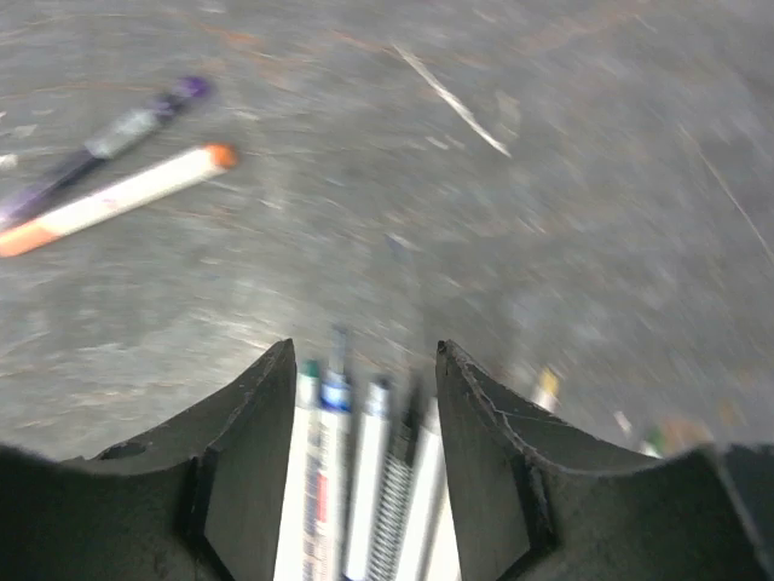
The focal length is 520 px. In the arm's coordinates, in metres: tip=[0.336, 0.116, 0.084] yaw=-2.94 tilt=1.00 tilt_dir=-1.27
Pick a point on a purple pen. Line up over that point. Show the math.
Purple pen: pixel (151, 115)
Spot straight below the gripper: (394, 349)
Gap right in the picture ~ -0.114 m
Gap up in the picture ~ 0.109 m
Picture right, in the arm's axes = (cos(yaw), sin(yaw)) = (cos(-2.94), sin(-2.94)) = (-0.980, -0.200)
Picture up, in the arm's axes = (-sin(yaw), cos(yaw)) = (0.200, -0.980)
Move = gap right * picture right + gap up * picture up = -0.114 * (-0.980, -0.200) + 0.109 * (0.200, -0.980) = (0.134, -0.084) m
New position = tip + move = (0.336, 0.116) + (0.134, -0.084) = (0.470, 0.032) m
Distance to move = sqrt(0.134**2 + (-0.084)**2) = 0.158 m
Already lined up (within 0.02 m)? 0.158 >= 0.02, so no
